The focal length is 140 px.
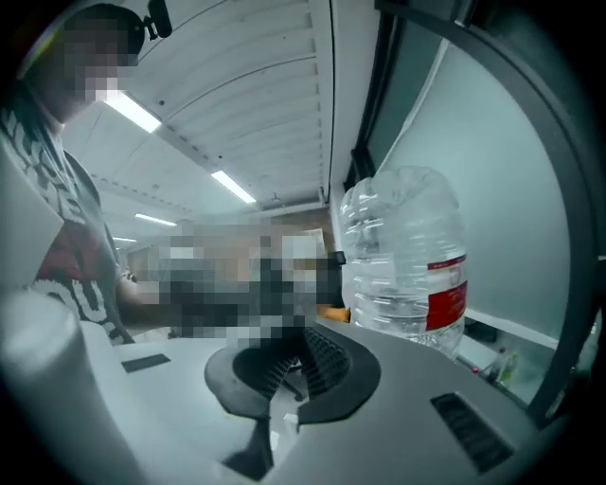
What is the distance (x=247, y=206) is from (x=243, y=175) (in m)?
1.25

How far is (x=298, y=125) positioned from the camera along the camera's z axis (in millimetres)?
1480

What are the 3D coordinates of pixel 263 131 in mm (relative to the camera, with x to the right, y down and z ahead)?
(-452, -1381, 1495)

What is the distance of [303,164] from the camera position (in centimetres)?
228.1

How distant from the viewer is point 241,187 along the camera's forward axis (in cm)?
214.6

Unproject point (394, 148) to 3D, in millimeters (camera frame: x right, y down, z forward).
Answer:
(767, -761, 915)

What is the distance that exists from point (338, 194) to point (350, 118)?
1375 millimetres

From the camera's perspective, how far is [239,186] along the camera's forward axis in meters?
2.08

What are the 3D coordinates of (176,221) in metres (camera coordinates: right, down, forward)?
(-3.335, -0.559, 3.145)

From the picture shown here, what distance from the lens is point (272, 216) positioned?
365.6 centimetres

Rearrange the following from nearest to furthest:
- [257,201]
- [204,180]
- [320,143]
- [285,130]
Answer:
[285,130] < [320,143] < [204,180] < [257,201]

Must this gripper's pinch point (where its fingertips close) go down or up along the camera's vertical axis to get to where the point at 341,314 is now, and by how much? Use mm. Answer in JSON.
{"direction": "down", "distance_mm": 665}

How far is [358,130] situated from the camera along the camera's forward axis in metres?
1.37

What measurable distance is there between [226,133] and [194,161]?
1.946 feet

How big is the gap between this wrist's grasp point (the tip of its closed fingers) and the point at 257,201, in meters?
3.61

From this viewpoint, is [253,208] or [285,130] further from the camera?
[253,208]

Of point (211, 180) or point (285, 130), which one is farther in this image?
point (211, 180)

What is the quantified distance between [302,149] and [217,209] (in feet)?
8.99

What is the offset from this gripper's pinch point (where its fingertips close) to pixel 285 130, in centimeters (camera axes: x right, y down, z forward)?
(-17.6, -146.4, 142.9)

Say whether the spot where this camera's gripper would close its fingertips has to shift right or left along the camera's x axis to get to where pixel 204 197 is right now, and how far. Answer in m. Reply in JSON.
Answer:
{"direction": "left", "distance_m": 2.069}

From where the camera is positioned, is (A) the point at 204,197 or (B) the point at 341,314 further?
(A) the point at 204,197

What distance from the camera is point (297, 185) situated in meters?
2.97

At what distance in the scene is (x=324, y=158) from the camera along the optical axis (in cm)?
206.9

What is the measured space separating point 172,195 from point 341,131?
3.28 metres

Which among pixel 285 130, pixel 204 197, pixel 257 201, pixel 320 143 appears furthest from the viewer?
pixel 257 201

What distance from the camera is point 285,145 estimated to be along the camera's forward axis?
70.87 inches

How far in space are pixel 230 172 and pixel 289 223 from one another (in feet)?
5.96
